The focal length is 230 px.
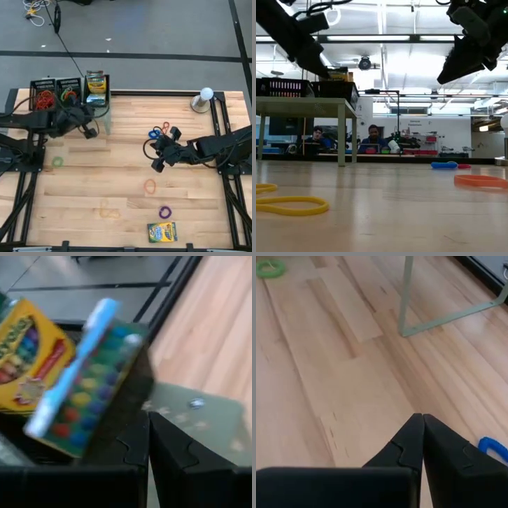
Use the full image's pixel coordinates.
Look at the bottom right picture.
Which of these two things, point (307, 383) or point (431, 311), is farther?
point (431, 311)

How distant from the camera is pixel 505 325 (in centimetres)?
38.3

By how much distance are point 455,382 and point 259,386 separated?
256mm

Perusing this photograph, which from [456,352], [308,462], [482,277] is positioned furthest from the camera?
[482,277]

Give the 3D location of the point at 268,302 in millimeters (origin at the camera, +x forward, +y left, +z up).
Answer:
(387, 183, 129)

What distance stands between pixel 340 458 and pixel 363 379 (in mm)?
107

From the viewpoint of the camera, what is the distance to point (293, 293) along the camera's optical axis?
403mm

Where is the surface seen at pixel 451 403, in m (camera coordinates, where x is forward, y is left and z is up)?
(0.293, -0.092, -0.029)

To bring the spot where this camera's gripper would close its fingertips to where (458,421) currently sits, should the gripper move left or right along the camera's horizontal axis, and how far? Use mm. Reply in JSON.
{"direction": "right", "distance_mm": 76}

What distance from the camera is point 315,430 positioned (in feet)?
0.886

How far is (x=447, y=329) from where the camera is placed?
0.369 metres

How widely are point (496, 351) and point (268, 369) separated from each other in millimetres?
337

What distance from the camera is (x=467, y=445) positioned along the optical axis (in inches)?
2.70

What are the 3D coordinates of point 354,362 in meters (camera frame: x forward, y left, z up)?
(0.326, 0.038, 0.027)

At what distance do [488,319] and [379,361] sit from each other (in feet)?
0.722

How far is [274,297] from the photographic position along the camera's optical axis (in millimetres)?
395

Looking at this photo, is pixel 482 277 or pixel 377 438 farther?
pixel 482 277

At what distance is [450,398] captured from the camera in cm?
29.7

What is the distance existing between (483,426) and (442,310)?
0.220 m

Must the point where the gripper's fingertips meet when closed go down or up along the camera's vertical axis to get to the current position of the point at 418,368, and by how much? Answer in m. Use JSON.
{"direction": "up", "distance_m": 0.039}

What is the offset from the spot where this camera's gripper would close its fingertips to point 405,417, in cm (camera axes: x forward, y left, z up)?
(17.3, -0.9, -2.5)

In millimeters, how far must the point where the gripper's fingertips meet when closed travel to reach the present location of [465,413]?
200

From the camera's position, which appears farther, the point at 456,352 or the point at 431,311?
the point at 431,311

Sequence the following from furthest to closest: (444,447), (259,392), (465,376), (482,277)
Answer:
(482,277) → (465,376) → (259,392) → (444,447)

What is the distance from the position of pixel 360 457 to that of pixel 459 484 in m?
0.211

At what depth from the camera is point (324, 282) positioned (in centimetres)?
42.4

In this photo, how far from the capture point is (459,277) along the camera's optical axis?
456 millimetres
